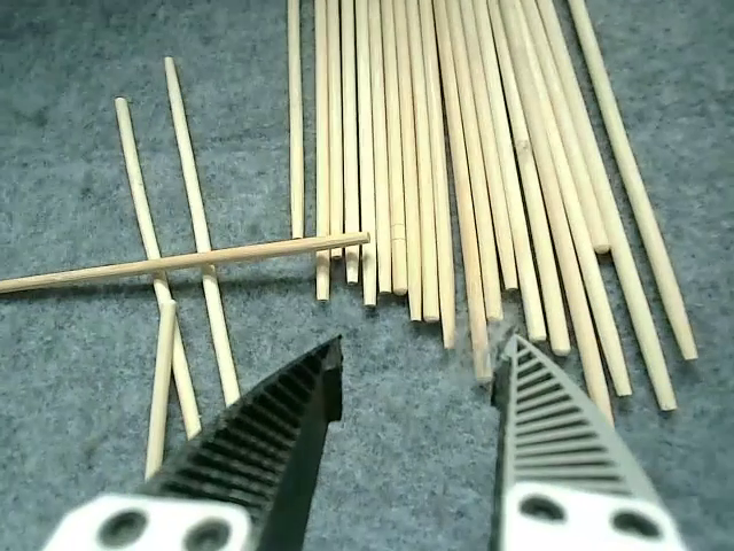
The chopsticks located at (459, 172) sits 198 mm from the camera.
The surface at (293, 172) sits 220 mm from the camera.
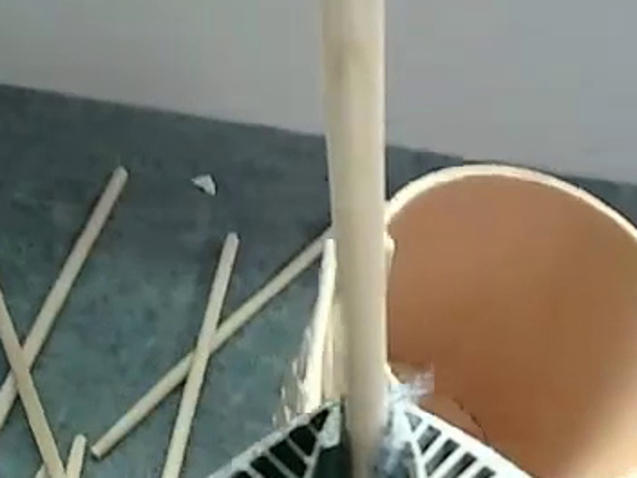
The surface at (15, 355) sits 325 mm from the camera.
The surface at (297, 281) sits 383 mm from the camera.
